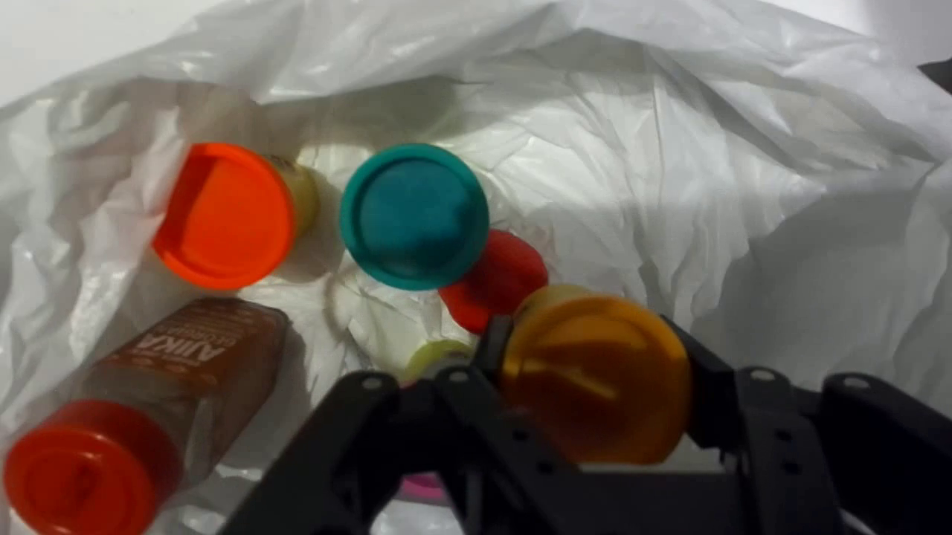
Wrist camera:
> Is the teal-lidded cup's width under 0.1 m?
Yes
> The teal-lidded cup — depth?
Looks like 0.187 m.
